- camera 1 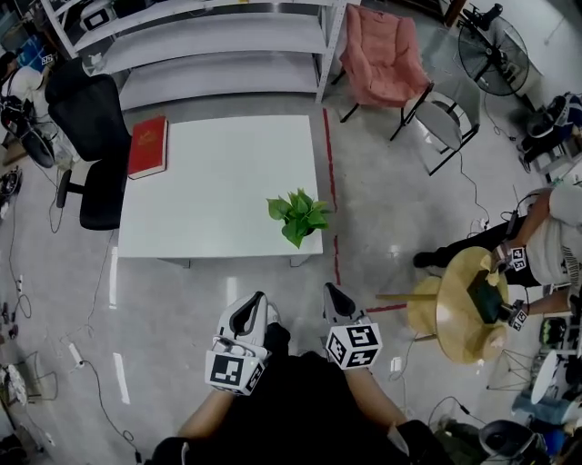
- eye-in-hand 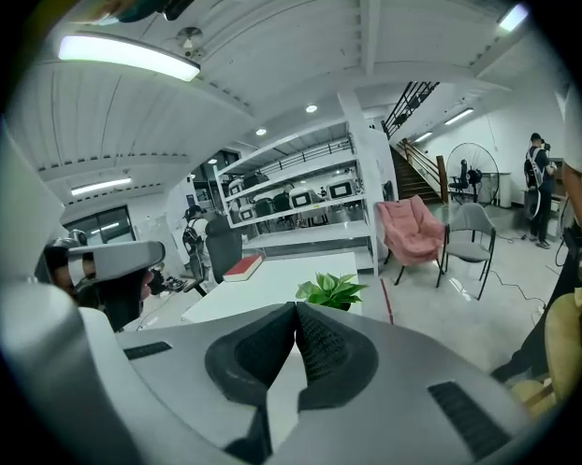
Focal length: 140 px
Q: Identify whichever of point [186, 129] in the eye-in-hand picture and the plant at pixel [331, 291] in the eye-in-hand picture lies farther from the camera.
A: point [186, 129] in the eye-in-hand picture
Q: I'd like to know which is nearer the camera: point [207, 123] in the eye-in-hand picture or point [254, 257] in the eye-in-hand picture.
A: point [254, 257] in the eye-in-hand picture
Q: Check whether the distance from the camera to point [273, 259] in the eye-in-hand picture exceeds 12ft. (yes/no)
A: no
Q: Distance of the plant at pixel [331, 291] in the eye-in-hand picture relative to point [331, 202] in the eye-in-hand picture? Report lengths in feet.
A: 4.4ft
